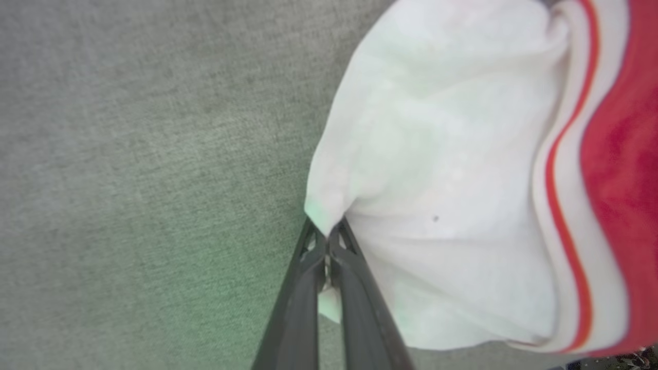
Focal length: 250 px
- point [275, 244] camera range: 9.4 cm
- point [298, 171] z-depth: 8.8 cm
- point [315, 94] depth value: 8.3 cm
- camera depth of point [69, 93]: 8.2 cm
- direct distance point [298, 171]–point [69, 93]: 8.3 cm
